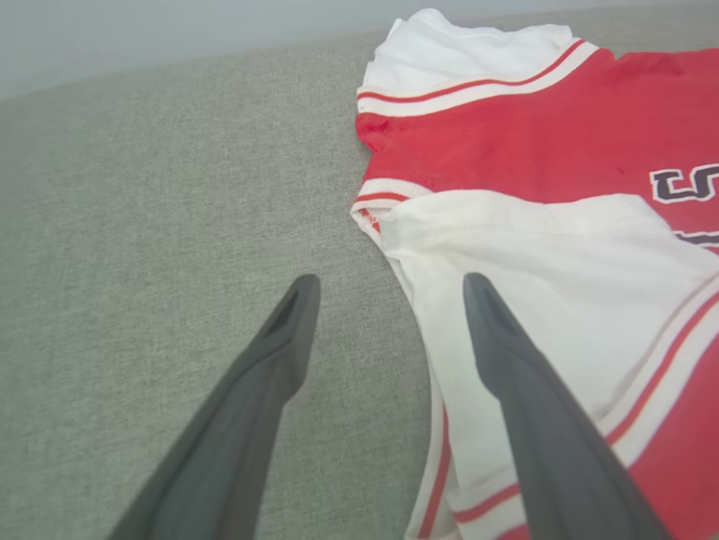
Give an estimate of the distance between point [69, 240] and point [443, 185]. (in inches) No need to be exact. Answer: Around 8 inches.
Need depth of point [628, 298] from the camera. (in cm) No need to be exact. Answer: The depth is 14 centimetres.
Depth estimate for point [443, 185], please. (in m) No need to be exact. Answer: Approximately 0.18 metres.
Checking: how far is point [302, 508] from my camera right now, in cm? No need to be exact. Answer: Point [302, 508] sits about 14 centimetres away.
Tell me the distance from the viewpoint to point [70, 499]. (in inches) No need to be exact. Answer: Approximately 6 inches.
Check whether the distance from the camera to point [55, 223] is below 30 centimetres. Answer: yes
